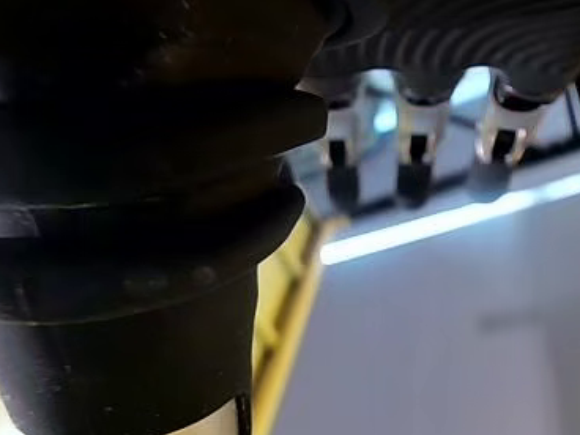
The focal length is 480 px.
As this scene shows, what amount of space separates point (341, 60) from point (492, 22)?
0.03 metres

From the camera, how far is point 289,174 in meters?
0.08

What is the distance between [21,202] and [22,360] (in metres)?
0.02

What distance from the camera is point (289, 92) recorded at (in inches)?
2.55

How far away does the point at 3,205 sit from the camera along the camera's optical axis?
0.175 feet

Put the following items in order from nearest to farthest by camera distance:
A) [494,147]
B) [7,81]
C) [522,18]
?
1. [7,81]
2. [522,18]
3. [494,147]

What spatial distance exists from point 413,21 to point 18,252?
0.238 feet

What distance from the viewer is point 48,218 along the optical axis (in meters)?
0.06

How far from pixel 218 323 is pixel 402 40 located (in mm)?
64

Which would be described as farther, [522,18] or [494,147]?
[494,147]

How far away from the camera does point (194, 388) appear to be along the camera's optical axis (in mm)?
68

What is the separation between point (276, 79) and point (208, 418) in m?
0.05

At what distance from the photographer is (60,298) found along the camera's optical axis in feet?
0.18

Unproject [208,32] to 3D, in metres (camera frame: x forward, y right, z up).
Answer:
(0.054, -0.008, 0.019)

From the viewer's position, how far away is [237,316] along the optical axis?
2.76 inches

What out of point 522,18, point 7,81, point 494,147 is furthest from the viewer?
point 494,147

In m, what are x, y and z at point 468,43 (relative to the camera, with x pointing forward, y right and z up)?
(0.093, 0.035, 0.034)

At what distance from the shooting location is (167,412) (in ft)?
0.22

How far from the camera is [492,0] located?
8.2cm

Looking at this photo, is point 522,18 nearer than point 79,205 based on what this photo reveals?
No

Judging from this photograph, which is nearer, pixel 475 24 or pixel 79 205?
pixel 79 205

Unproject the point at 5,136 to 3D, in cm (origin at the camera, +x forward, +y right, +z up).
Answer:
(5.0, -2.7, 0.8)

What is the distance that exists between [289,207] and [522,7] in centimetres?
5.6
